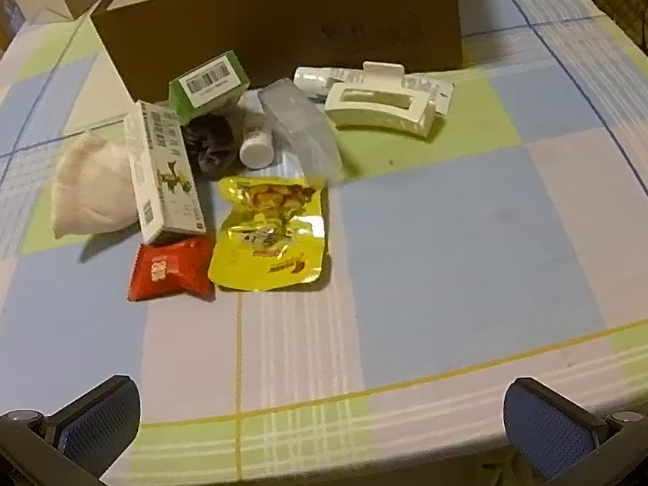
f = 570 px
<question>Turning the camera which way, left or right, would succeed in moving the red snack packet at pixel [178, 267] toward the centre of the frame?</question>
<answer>Left</answer>
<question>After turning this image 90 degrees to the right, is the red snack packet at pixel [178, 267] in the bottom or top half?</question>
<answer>Top</answer>
